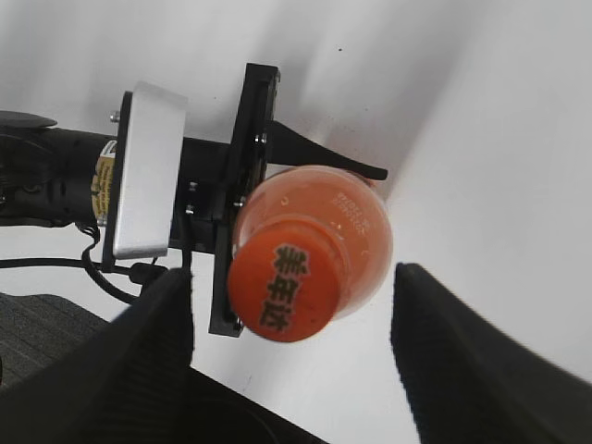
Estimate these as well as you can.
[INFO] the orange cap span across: 3.0 centimeters
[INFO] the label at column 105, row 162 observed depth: 25.3 centimeters
